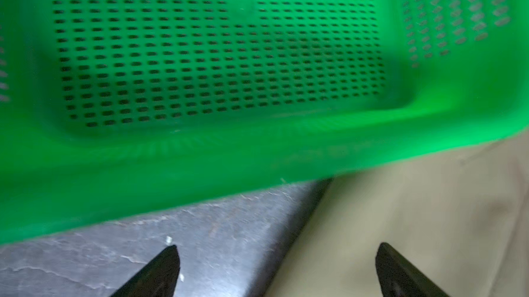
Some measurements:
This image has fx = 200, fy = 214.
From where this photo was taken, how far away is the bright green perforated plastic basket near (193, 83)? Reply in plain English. From the viewpoint of this photo, the bright green perforated plastic basket is 0.165 m away.
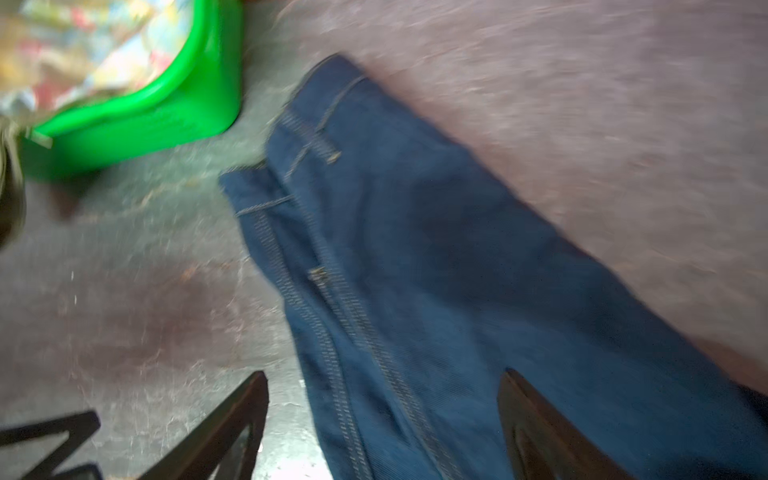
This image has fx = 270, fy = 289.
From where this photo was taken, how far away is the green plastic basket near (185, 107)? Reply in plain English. From the viewpoint of this photo, the green plastic basket is 0.258 m away.
